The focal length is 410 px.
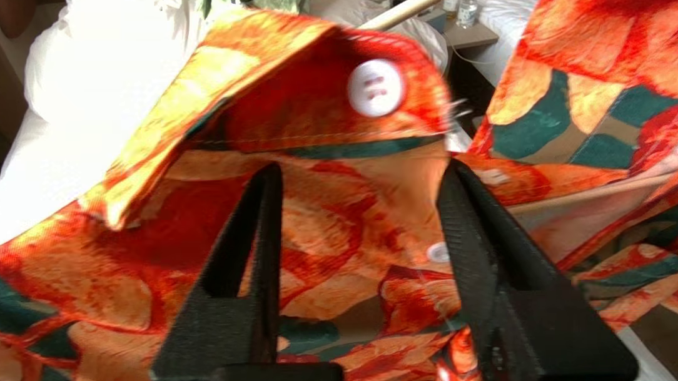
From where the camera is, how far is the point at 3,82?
1517 millimetres

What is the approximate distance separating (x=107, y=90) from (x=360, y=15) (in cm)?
65.6

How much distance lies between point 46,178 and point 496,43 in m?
1.607

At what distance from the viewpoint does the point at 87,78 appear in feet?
3.128

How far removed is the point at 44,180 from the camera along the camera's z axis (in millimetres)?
922

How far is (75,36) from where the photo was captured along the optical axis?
971 millimetres

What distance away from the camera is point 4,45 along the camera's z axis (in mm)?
1111

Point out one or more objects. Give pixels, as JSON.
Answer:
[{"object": "white button", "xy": [375, 87]}]

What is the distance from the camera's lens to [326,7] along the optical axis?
1002 mm

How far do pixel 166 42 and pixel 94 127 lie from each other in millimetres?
320

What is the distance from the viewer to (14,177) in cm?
92.9

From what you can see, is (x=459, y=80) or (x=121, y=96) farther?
(x=459, y=80)

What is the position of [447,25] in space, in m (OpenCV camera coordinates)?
(0.441, -0.674, 1.669)

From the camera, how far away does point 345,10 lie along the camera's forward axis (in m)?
1.023

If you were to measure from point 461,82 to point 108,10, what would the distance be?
1.441 metres

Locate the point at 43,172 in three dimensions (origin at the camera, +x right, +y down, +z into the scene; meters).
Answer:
(-0.718, -0.043, 0.942)
